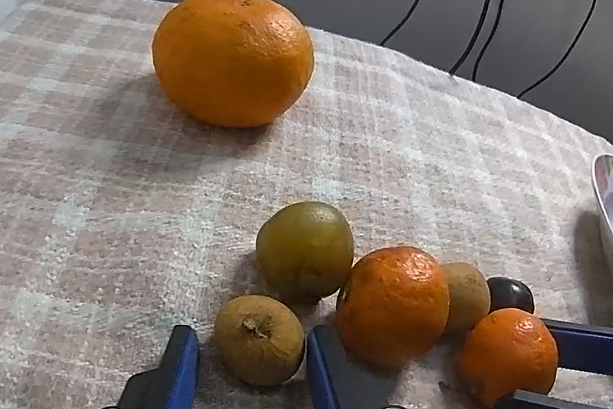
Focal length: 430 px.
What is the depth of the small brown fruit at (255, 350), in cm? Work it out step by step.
Real size ~ 2.5 cm
Endpoints: (249, 383), (267, 297)
Size in pixels = sqrt((267 - 249)**2 + (383 - 297)**2) = 88 px
Depth = focal length * real size / size in pixels = 430 * 2.5 / 88 = 12.2 cm
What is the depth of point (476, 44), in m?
0.405
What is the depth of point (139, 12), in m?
0.253
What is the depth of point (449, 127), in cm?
24.1
